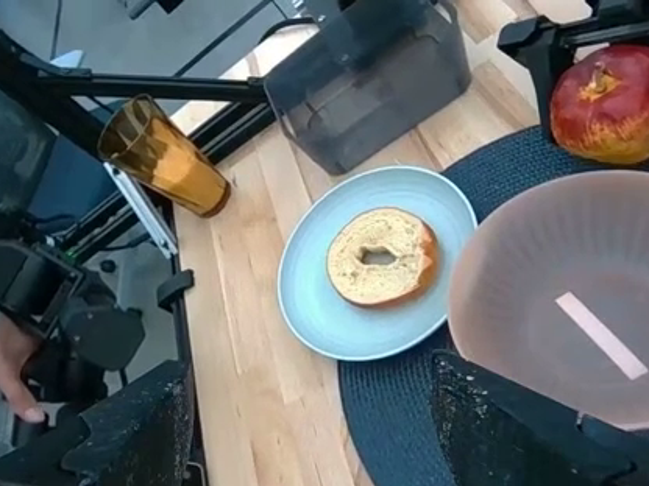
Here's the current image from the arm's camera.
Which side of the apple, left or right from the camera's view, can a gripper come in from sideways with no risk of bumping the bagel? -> right
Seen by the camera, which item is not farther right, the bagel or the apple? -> the bagel
